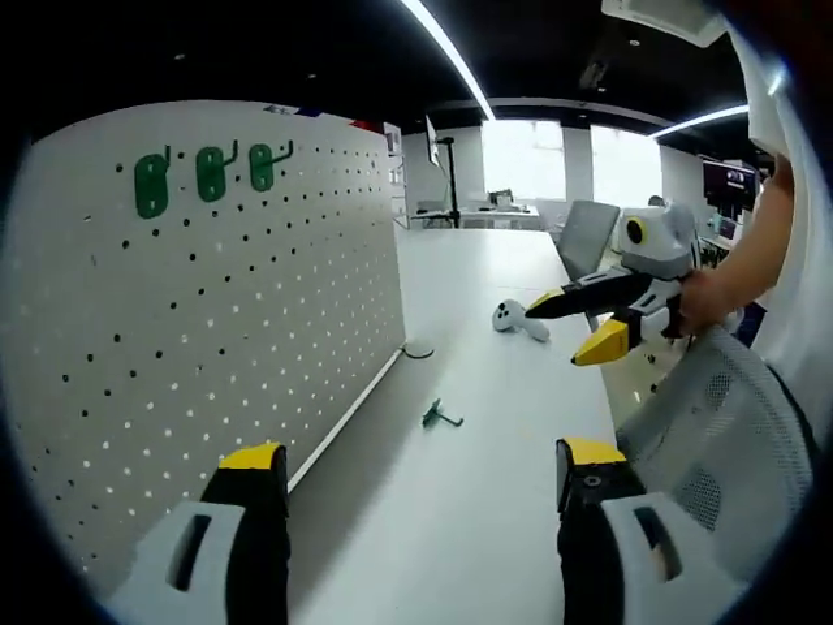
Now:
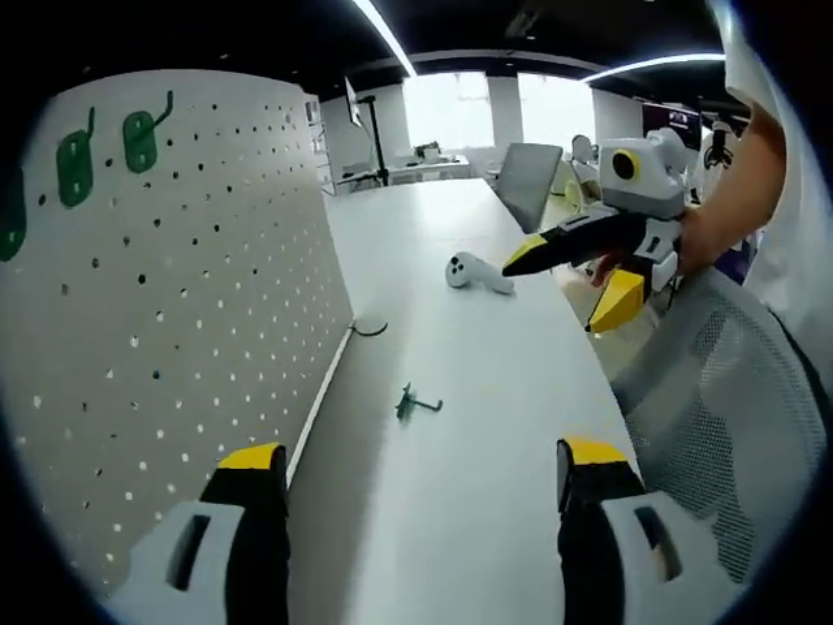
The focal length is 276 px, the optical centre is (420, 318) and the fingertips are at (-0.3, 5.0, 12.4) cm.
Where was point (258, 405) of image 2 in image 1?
[297, 400]
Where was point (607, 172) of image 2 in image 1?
[623, 237]
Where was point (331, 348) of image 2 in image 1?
[375, 366]
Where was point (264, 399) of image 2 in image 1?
[304, 396]
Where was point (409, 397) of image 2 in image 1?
[436, 411]
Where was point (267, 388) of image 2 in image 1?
[309, 388]
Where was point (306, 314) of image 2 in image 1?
[357, 334]
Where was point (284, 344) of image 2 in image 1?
[332, 356]
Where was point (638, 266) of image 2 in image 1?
[629, 317]
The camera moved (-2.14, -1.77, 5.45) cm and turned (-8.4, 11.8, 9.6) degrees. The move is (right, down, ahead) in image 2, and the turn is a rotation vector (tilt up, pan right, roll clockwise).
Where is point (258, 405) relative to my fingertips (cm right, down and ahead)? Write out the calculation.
In image 1: (297, 400)
Lens distortion: too large to triangulate
Estimated depth ≈ 20.4 cm
Right of the camera ≈ -14.3 cm
Down from the camera ≈ 7.7 cm
From the fingertips = (right, down, depth) − fingertips = (-14.3, 7.7, 20.4) − (-0.3, 5.0, 12.4) = (-14.0, 2.7, 8.0) cm
Would the fingertips close on that exact spot? no
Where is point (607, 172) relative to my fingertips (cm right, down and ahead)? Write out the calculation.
In image 1: (623, 237)
Lens distortion: significant, but it mostly cancels in the depth
With the camera's turn undone = (623, 237) rotated by (8.4, -11.8, -9.6) degrees = (537, 176)
Shift in x = 537 − 607 = -70 px
Pixels from centre = 537 − 420 = 117 px
Depth = (focal length × move right − pixels from centre × move ahead) / shift = (276 × (-2.14) − 117 × 5.45) / (-70) = (-590.64 − 637.65) / (-70) = -1228.29 / (-70) = 17.5 cm
Right of the camera ≈ 16.3 cm
Down from the camera ≈ -12.8 cm
From the fingertips = (right, down, depth) − fingertips = (16.3, -12.8, 17.5) − (-0.3, 5.0, 12.4) = (16.6, -17.8, 5.1) cm
Would the fingertips close on that exact spot? no
